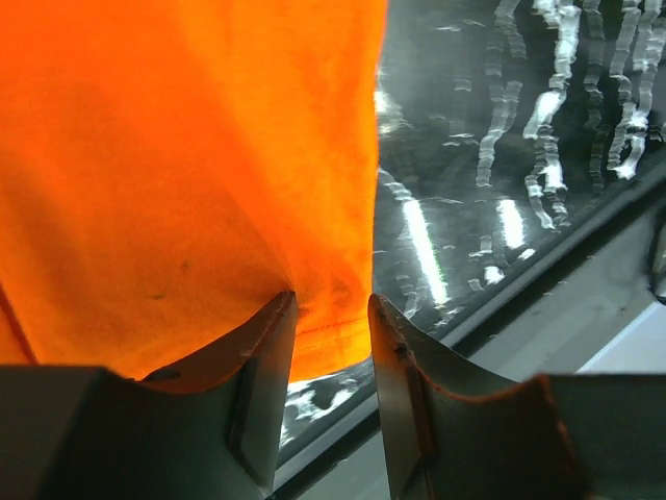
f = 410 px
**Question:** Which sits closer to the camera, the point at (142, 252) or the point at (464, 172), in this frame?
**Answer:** The point at (142, 252)

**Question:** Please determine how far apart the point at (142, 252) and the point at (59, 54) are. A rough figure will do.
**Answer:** 5 cm

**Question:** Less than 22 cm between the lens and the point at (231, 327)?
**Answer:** Yes

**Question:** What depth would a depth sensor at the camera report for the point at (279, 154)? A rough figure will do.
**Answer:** 12 cm

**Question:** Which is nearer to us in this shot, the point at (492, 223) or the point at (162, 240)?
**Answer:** The point at (162, 240)

